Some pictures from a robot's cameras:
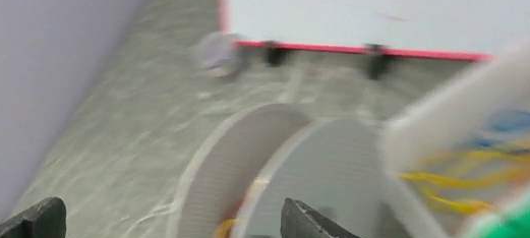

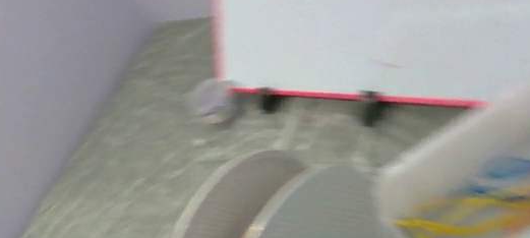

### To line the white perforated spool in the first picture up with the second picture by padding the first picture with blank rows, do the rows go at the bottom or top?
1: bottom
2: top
2

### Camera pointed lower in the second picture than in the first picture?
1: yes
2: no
2

